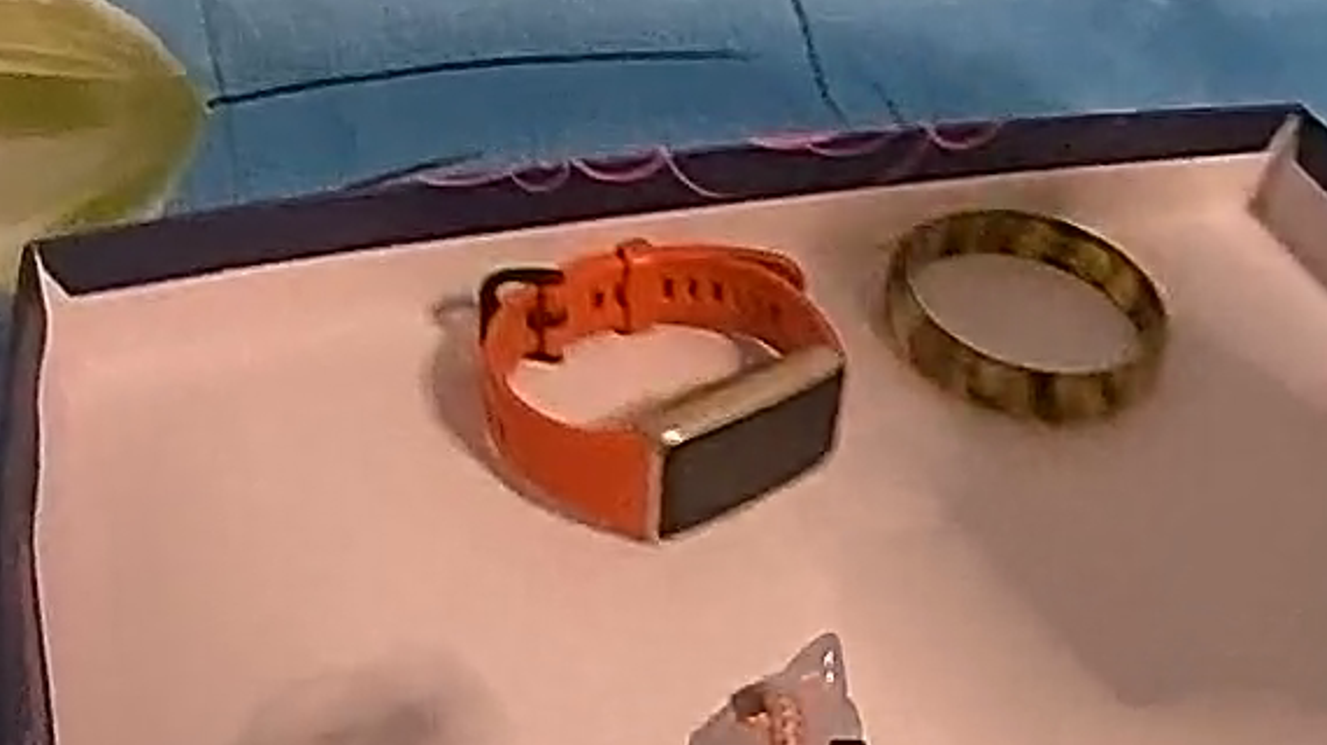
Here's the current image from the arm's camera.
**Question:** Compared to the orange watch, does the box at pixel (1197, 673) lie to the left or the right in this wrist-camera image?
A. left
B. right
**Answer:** B

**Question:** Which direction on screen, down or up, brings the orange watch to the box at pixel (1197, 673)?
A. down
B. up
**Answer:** A

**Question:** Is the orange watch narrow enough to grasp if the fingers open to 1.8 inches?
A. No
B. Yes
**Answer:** A

